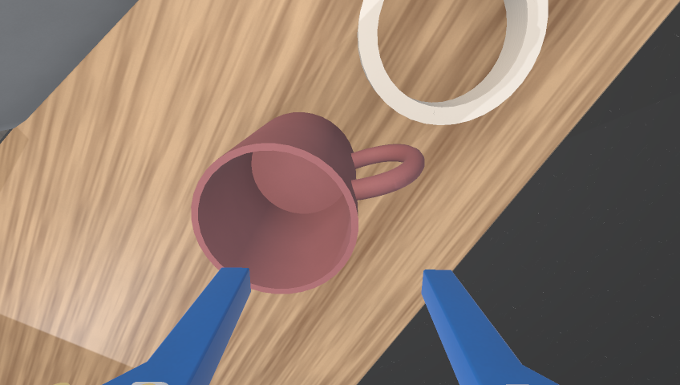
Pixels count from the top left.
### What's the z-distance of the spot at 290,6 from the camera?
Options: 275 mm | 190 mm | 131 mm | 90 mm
190 mm

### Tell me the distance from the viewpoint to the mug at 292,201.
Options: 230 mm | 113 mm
230 mm

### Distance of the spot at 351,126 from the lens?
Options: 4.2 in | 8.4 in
8.4 in

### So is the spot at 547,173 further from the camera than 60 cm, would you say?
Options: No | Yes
Yes

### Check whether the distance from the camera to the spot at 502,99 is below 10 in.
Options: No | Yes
Yes

